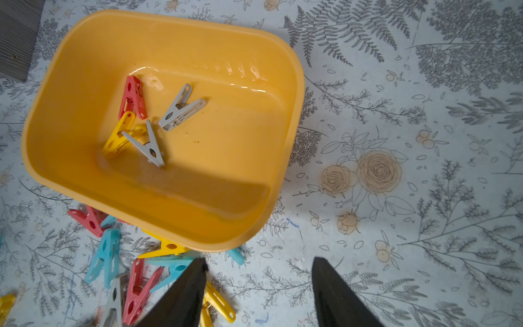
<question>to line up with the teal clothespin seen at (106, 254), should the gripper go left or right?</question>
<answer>left</answer>
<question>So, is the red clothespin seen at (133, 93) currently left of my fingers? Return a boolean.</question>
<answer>true</answer>
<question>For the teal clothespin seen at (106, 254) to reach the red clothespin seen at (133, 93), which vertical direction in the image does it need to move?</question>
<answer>up</answer>
